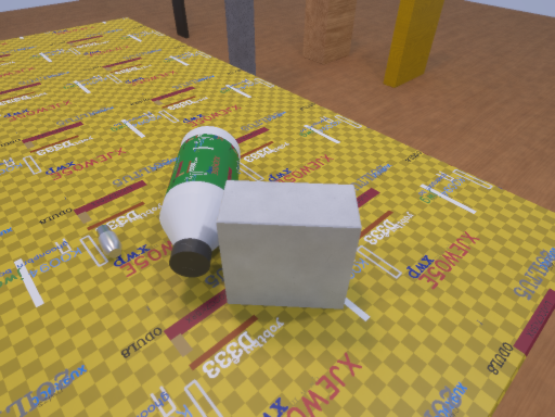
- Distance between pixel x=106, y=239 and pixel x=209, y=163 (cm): 10.8
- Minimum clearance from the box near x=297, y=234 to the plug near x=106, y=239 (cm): 9.7
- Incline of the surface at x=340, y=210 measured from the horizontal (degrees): 0
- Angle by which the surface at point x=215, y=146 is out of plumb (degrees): 69
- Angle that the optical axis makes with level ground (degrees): 42
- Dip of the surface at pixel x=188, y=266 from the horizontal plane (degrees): 90
